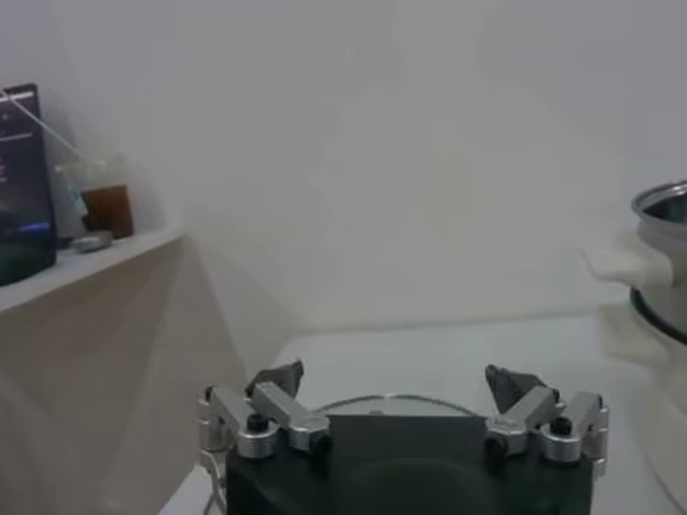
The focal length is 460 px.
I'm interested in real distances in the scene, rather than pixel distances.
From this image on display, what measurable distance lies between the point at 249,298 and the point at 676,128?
2.212 feet

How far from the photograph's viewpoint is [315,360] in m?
0.669

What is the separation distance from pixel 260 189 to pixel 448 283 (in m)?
0.326

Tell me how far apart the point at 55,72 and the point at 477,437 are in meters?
0.889

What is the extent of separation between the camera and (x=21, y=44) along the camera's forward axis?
78.5 cm

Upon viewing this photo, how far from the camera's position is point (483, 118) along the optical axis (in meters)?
0.624

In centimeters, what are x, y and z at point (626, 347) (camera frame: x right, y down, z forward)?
(20.1, 6.4, 31.1)

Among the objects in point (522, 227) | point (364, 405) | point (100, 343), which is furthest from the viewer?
point (100, 343)

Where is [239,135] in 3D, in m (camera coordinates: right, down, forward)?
(-0.158, -0.188, 0.723)

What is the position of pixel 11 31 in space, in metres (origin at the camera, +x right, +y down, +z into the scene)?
(-0.536, -0.366, 0.785)

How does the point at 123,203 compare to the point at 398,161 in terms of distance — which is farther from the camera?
the point at 123,203

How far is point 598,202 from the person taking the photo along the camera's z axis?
608 mm

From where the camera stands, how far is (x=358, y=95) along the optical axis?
66.2 cm

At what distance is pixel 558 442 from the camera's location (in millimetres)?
142

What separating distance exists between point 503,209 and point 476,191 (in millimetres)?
46

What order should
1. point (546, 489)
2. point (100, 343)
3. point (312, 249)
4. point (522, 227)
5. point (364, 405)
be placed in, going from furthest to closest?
1. point (100, 343)
2. point (312, 249)
3. point (522, 227)
4. point (364, 405)
5. point (546, 489)

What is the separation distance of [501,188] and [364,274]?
244 mm

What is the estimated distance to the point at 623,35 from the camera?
1.811 feet

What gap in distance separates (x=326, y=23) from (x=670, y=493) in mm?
658

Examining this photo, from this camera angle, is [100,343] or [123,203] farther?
[100,343]

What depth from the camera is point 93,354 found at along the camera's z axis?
907mm

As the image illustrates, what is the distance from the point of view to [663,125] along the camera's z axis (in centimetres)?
56.4

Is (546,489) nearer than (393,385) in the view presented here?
Yes
